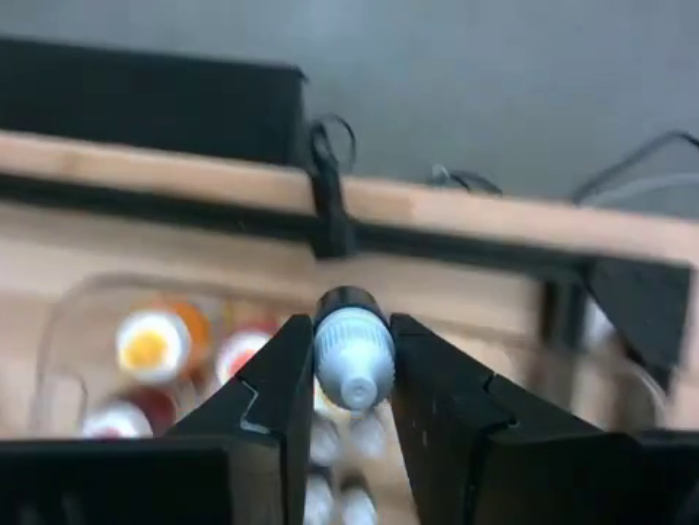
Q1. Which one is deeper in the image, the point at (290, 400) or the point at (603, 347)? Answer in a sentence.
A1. The point at (603, 347), it's more distant.

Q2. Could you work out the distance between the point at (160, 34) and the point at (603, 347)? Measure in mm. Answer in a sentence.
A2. That's roughly 1148 mm.

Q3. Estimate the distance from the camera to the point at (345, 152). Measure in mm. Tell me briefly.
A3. Estimated at 1134 mm.

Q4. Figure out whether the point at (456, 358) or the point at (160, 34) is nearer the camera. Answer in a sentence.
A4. The point at (456, 358) sits closer.

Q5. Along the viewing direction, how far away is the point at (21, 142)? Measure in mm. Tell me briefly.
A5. Roughly 269 mm.

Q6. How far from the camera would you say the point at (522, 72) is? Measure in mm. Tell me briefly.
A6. Roughly 1169 mm from the viewpoint.

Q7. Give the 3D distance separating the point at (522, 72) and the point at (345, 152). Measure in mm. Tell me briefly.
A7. Roughly 470 mm.

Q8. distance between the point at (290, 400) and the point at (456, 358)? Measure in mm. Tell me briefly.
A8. Somewhere around 32 mm.

